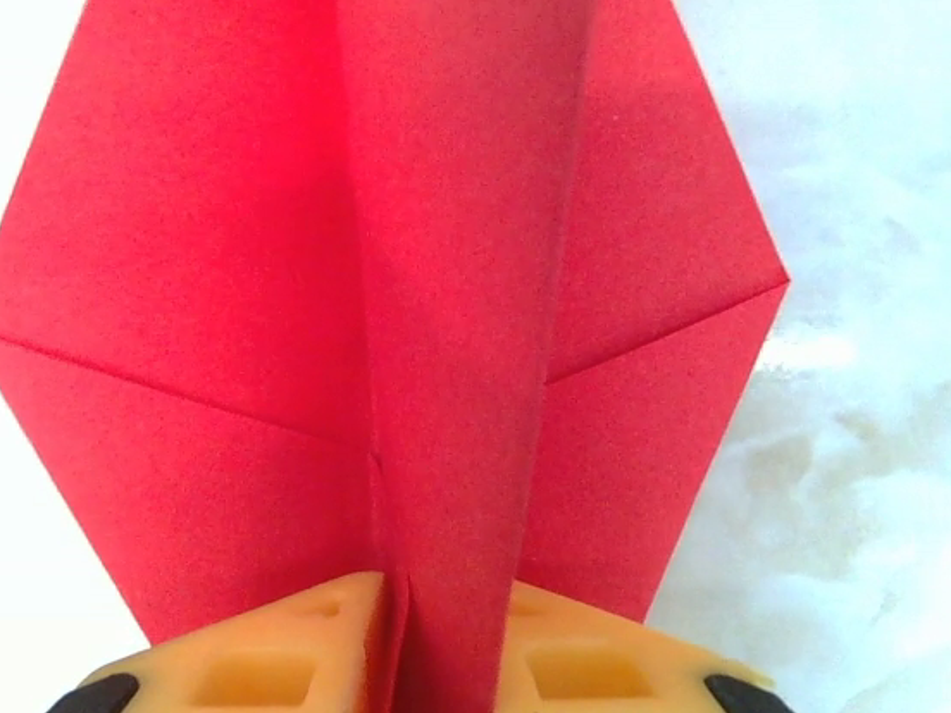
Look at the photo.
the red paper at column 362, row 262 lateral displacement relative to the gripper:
0.3 inches to the left
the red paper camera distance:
3.7 inches
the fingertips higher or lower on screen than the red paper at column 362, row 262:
lower
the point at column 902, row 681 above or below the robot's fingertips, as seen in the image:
below
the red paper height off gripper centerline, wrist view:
1.7 inches up
